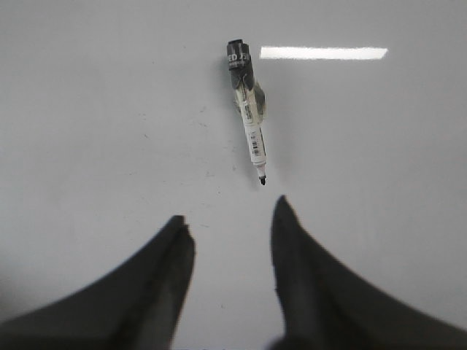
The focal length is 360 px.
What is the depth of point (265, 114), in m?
0.34
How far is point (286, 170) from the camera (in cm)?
35.9
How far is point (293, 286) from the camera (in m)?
0.11
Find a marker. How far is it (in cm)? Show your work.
Location: (250, 98)
Opposite edges: (237, 40), (265, 165)
Apparent size = sqrt((265 - 237)^2 + (165 - 40)^2) = 128 px
Physical size ≈ 11.4 cm
Depth = focal length * physical size / apparent size = 360 * 11.4 / 128 = 32.1 cm
